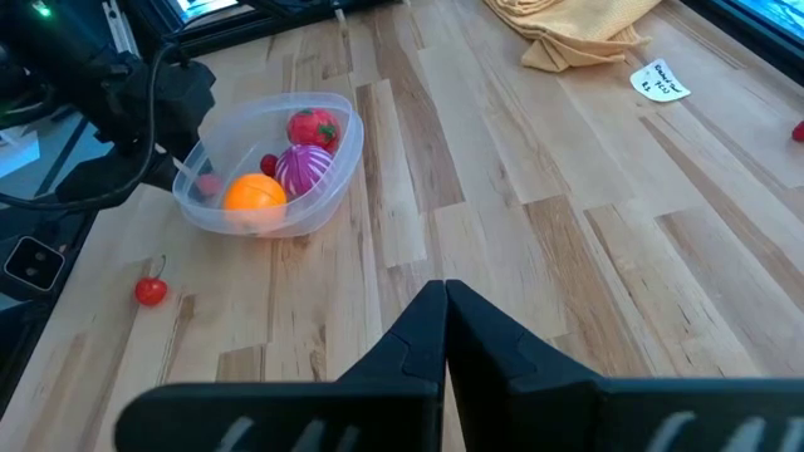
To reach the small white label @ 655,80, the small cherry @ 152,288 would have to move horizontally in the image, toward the right.
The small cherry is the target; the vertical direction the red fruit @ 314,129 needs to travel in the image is down.
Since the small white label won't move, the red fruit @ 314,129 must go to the right in the image to meet it.
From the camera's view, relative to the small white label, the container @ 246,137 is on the left.
